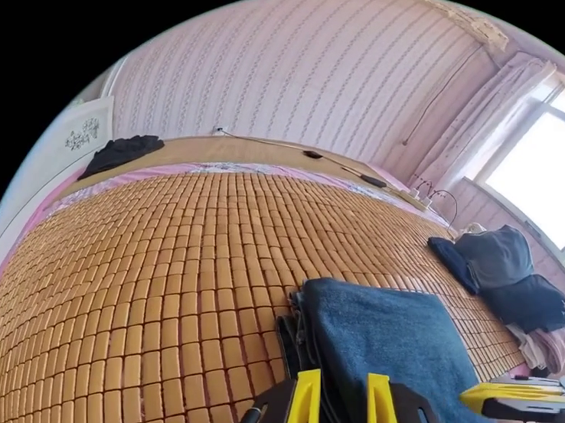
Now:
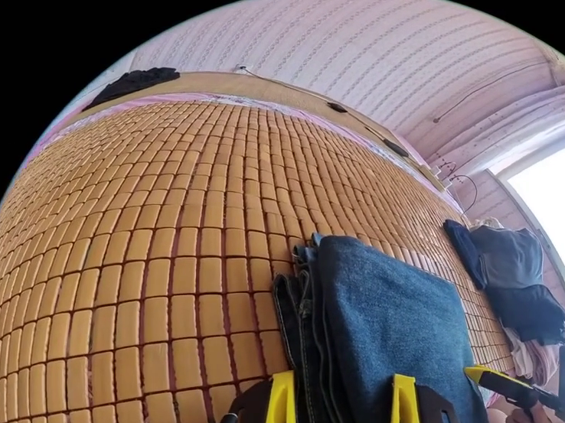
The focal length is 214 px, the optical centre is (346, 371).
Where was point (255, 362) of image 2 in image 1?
[268, 382]
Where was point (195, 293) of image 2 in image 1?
[219, 338]
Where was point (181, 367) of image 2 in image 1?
[213, 390]
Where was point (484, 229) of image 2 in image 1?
[466, 236]
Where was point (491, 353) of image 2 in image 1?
[495, 351]
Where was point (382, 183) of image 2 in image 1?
[362, 221]
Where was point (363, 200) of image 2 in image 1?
[345, 240]
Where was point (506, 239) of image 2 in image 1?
[489, 240]
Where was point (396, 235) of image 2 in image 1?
[380, 265]
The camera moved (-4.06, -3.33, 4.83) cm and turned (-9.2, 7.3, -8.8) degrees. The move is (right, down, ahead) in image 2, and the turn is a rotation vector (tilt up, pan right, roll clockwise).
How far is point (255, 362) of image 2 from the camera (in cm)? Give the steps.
Match in image 1: (268, 382)
Lens distortion: small
Without the rotation = (268, 382) rotated by (9.2, -7.3, 8.8) degrees = (236, 332)
Parallax in y = 332 - 362 = -30 px
Pixels from centre = 332 - 371 = -39 px
Depth = (focal length * move down - pixels from centre * move ahead) / parallax = (214 * (-3.33) - (-39) * 4.83) / (-30) = (-712.62 - (-188.37)) / (-30) = -524.25 / (-30) = 17.5 cm
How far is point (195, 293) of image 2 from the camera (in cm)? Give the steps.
Match in image 1: (219, 338)
Lens distortion: too large to triangulate
Depth by eye ~ 16.1 cm
